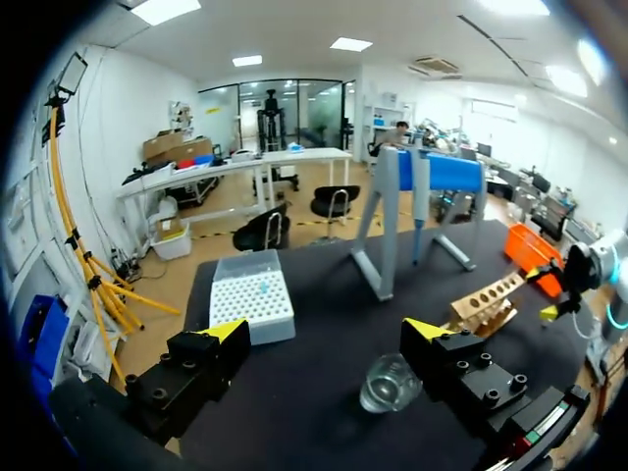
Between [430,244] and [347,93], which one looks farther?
[347,93]

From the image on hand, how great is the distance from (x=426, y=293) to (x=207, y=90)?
6.26 metres

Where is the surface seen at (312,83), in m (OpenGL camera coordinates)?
(-0.316, 4.333, -4.344)

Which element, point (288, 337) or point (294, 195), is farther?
point (294, 195)

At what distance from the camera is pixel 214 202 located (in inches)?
108.59

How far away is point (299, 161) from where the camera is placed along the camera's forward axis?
1.64m

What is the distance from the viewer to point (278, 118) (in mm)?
2599

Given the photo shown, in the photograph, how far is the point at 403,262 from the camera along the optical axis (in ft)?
1.60

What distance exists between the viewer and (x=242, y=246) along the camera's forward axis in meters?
1.22

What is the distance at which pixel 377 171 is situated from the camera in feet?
1.10

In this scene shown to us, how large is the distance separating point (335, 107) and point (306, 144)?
137.3 centimetres

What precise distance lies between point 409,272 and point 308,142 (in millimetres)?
5714

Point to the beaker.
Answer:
(392, 384)

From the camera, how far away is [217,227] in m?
2.12

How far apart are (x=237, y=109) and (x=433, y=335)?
6.03m

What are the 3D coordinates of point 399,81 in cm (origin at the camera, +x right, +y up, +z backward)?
(177.6, 385.5, -353.9)

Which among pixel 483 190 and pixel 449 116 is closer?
pixel 483 190

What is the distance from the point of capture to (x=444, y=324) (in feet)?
1.10
